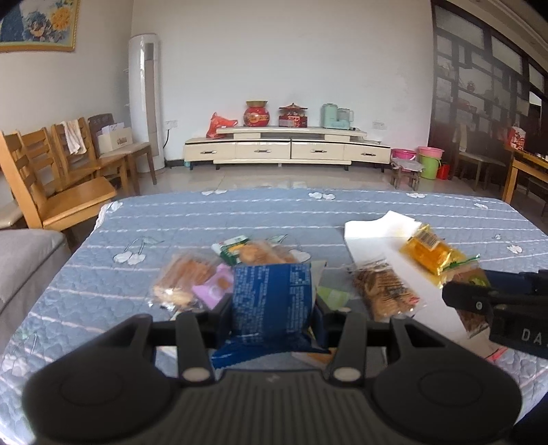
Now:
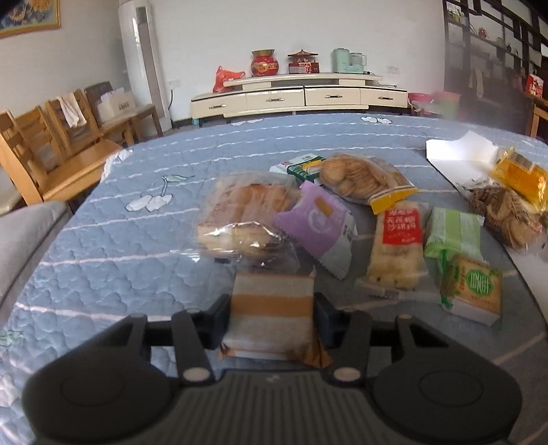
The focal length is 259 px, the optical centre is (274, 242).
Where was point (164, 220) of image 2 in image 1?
[138, 274]
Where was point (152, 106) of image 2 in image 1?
[148, 145]
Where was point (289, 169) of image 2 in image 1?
[222, 249]
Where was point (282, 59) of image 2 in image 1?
[273, 110]
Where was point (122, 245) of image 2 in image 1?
[109, 287]
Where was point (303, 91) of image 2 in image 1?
[290, 144]
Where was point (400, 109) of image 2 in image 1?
[382, 165]
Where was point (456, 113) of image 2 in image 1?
[437, 169]
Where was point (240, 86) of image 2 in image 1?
[232, 134]
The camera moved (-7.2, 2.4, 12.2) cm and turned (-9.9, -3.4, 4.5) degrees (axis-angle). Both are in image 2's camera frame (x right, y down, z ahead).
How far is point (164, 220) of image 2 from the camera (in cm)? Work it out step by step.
Same point in image 1: (138, 274)
Lens distortion: too large to triangulate
Depth ≈ 24.4 cm
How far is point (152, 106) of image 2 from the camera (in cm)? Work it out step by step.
Same point in image 1: (148, 145)
Lens distortion: too large to triangulate
Depth ≈ 177.4 cm
